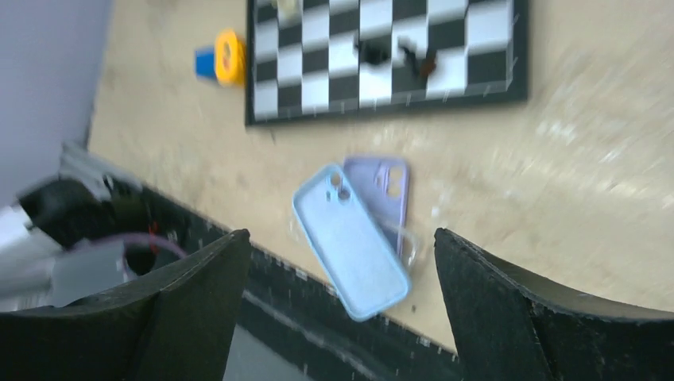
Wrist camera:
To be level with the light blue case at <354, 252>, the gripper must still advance twelve centimetres.
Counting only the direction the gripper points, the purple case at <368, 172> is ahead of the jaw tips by nineteen centimetres.
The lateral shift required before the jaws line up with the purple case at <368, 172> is three centimetres right.
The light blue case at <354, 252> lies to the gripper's right.
